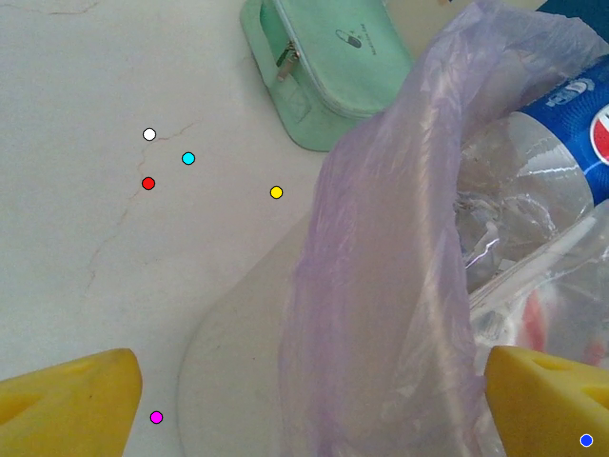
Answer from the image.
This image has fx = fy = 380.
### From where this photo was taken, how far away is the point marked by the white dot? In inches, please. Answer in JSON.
{"estimate_in": 15.4}

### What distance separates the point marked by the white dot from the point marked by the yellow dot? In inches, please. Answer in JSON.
{"estimate_in": 5.9}

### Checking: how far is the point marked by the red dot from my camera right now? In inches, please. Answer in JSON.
{"estimate_in": 14.5}

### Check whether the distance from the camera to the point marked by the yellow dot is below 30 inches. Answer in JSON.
{"estimate": true}

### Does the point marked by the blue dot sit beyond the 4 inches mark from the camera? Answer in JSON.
{"estimate": false}

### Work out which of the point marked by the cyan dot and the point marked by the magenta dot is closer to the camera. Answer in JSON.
{"estimate": "point marked by the magenta dot"}

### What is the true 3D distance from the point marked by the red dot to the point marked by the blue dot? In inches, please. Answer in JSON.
{"estimate_in": 14.8}

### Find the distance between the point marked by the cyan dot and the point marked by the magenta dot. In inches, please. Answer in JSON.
{"estimate_in": 9.9}

